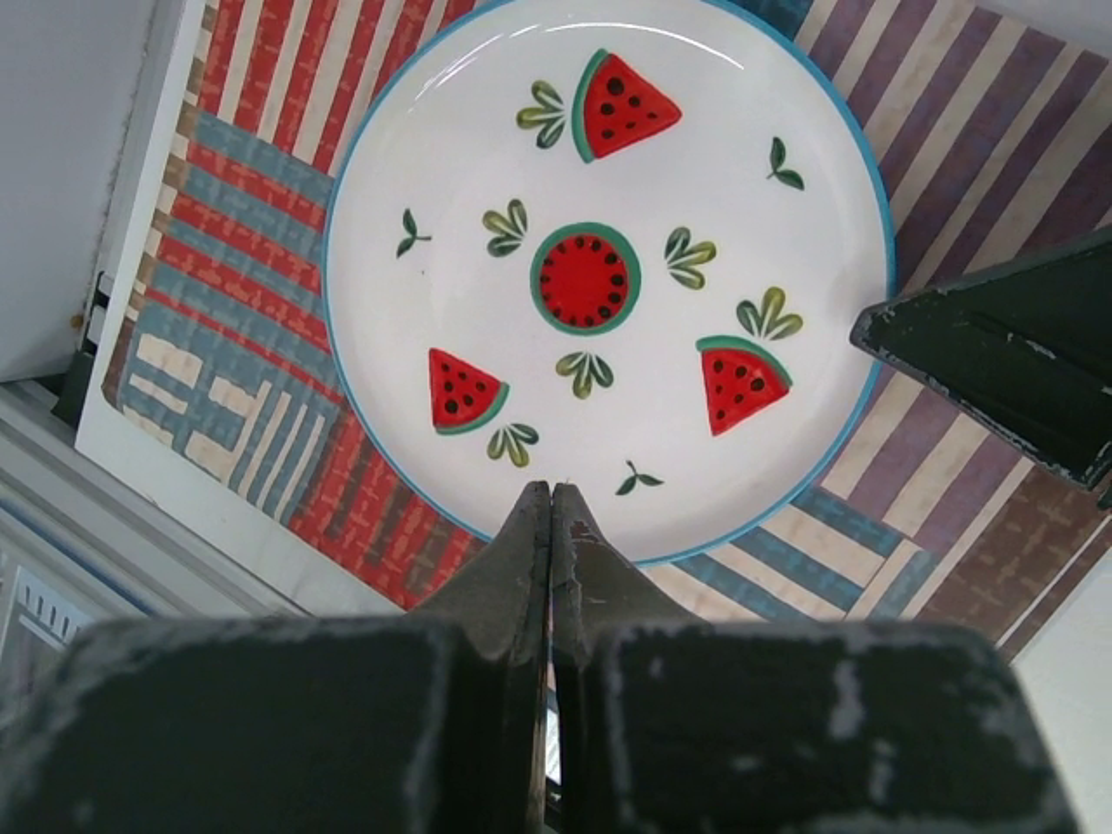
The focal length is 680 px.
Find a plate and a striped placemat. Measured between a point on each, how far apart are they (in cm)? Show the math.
Plate: pixel (608, 242), depth: about 25.0 cm
Striped placemat: pixel (986, 113), depth: about 21.3 cm
Difference in the image plane: about 12.2 cm
Depth difference = 25.0 - 21.3 = 3.7 cm
Straight-line distance = sqrt(difference in the image plane^2 + depth difference^2) = sqrt(12.2^2 + 3.7^2) = 12.7 cm
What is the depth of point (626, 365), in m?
0.257
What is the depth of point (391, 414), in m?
0.283
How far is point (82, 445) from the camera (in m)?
0.364
